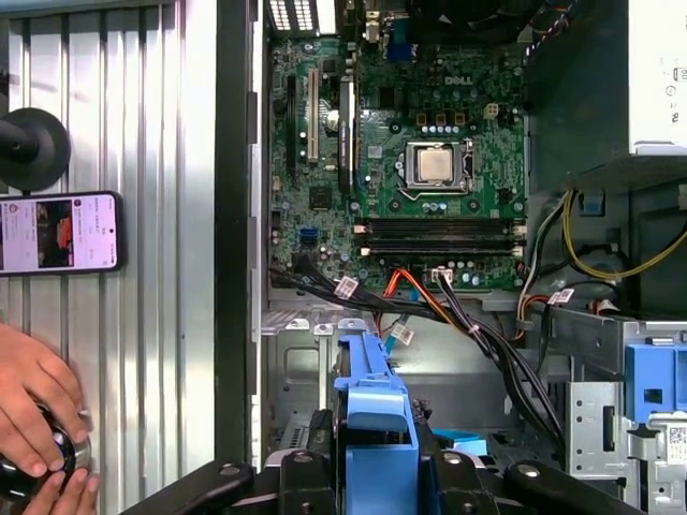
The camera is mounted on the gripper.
measured depth of the surface at 27,382 = 385 millimeters.
the surface at 14,391 depth value = 375 millimeters.
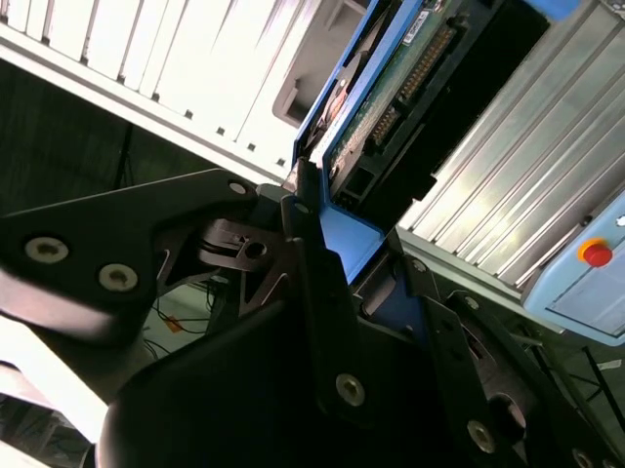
measured depth of the surface at 288,77 = 414 millimeters.
the surface at 576,284 depth value = 528 millimeters.
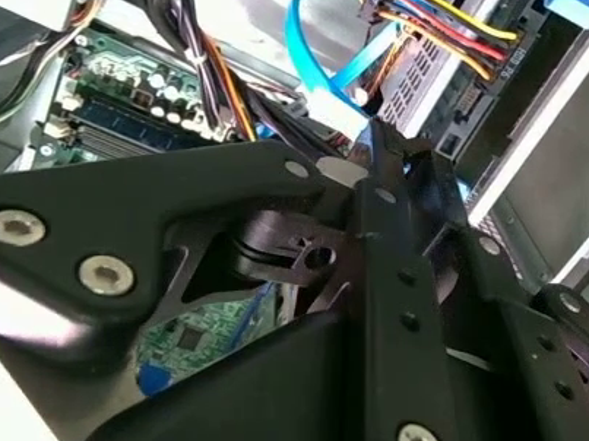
measured depth of the surface at 146,124 = 335 millimeters.
the surface at 561,83 depth value = 188 millimeters.
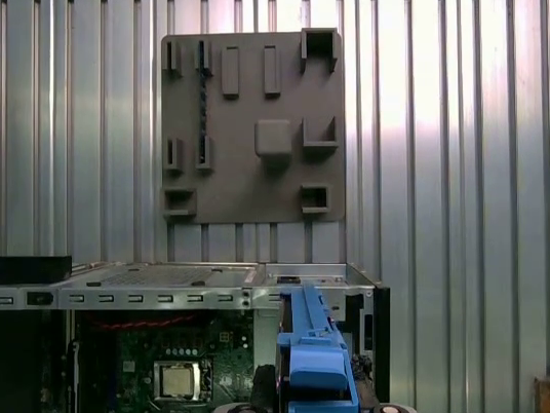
measured depth of the surface at 50,350 = 454 millimeters.
the surface at 536,13 depth value = 466 millimeters.
